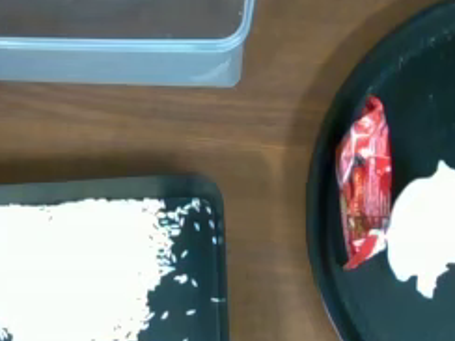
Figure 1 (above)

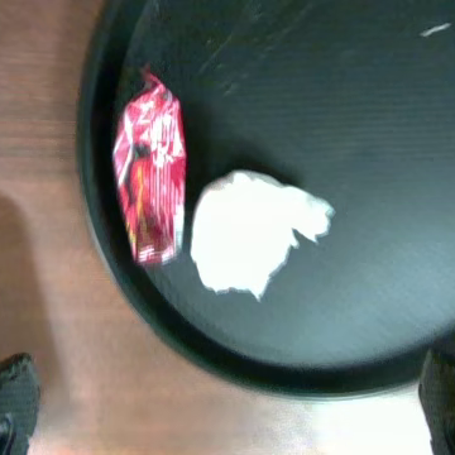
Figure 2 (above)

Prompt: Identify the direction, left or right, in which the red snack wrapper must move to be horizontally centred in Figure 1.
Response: left

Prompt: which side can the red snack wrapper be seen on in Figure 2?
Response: left

